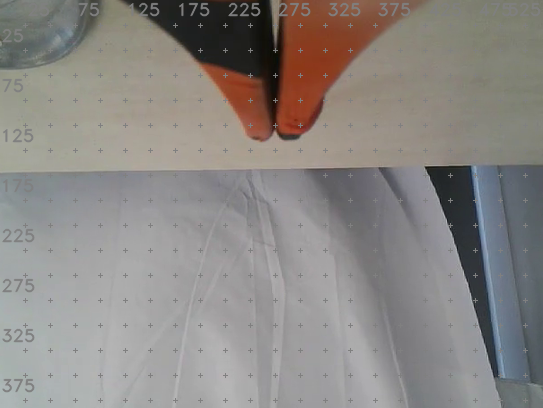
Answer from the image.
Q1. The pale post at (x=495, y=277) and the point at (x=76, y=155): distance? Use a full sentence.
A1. The Euclidean distance from the pale post at (x=495, y=277) to the point at (x=76, y=155) measures 79.4 centimetres.

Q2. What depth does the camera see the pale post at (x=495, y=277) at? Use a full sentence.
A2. The camera is separated from the pale post at (x=495, y=277) by 87.4 centimetres.

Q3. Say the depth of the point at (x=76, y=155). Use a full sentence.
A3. From the lens, the point at (x=76, y=155) is about 66.8 centimetres away.

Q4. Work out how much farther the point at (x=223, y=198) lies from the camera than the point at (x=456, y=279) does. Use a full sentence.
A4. Along the viewing axis, the point at (x=223, y=198) lies beyond the point at (x=456, y=279) by 12.3 centimetres.

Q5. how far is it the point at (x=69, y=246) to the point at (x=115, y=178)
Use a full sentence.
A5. The direct distance between the point at (x=69, y=246) and the point at (x=115, y=178) works out to 15.9 centimetres.

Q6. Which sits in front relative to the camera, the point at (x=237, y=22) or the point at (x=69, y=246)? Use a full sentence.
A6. Between the point at (x=237, y=22) and the point at (x=69, y=246), the one more in the foreground is the point at (x=237, y=22).

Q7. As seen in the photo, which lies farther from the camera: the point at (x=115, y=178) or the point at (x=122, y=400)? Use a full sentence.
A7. In terms of distance to the camera, between the point at (x=115, y=178) and the point at (x=122, y=400) the larger belongs to the point at (x=115, y=178).

